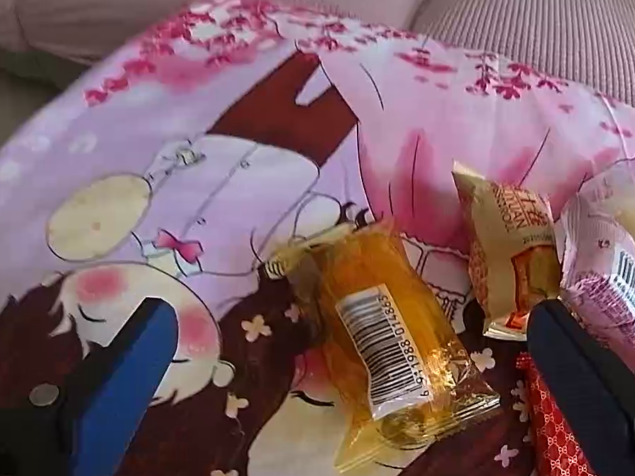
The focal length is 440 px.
8.8 mm wide hole, the barcode pass or not Nope
depth from camera for the barcode
Use mm. Maybe 154 mm.
